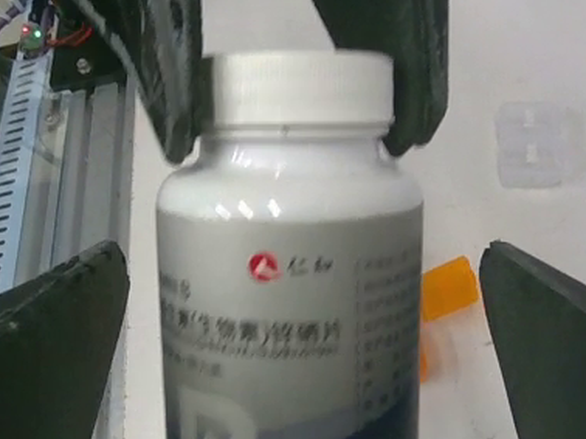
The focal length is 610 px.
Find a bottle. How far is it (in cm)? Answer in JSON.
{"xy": [289, 230], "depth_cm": 8.8}
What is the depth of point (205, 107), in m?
0.10
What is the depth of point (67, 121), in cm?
51.8
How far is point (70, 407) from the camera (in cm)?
11.4
